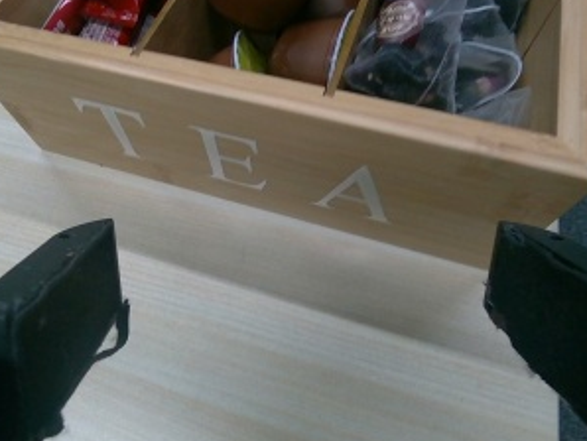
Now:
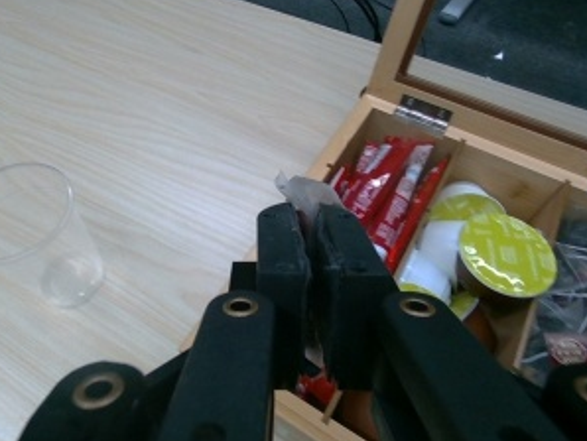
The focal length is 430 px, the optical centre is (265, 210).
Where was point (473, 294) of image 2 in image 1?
out of view
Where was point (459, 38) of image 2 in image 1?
out of view
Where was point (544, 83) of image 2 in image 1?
out of view
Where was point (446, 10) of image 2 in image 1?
out of view
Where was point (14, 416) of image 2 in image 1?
out of view
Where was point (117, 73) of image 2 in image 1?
out of view
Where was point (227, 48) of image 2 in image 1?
out of view
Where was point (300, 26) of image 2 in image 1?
out of view
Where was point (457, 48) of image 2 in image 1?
out of view
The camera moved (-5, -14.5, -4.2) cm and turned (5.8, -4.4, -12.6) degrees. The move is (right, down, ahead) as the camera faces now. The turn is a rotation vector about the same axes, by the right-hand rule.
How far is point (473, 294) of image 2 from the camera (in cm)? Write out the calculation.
In image 1: out of view, so can't triangulate
Estimated depth ≈ 25.0 cm
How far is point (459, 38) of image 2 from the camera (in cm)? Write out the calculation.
In image 1: out of view, so can't triangulate
Estimated depth ≈ 151.7 cm
